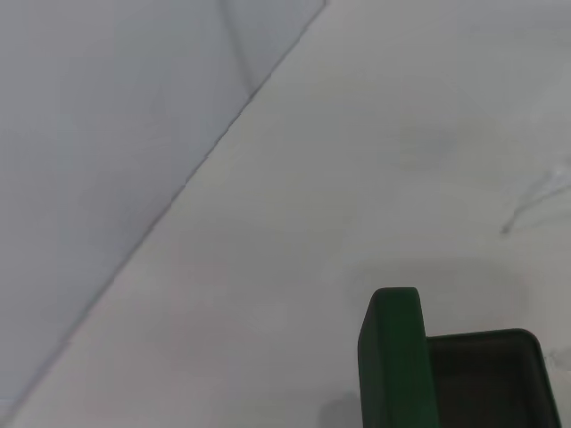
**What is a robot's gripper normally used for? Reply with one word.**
Grasping

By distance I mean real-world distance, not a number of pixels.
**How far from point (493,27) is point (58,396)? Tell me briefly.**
roughly 456 mm

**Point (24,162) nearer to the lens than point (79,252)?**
Yes.

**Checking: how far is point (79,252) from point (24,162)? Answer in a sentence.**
It's about 82 mm.

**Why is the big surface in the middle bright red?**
It isn't red; it's pale grey.

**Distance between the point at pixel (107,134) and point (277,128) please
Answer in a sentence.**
It's about 162 mm.

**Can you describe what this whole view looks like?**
Pale, blurry grey surfaces fill most of the view, with a thin dark line running diagonally between two of them on the left. A dark green and black piece, probably part of the gripper, pokes in at the bottom right. There are also some faint shadows and a small grey streak near the right edge.

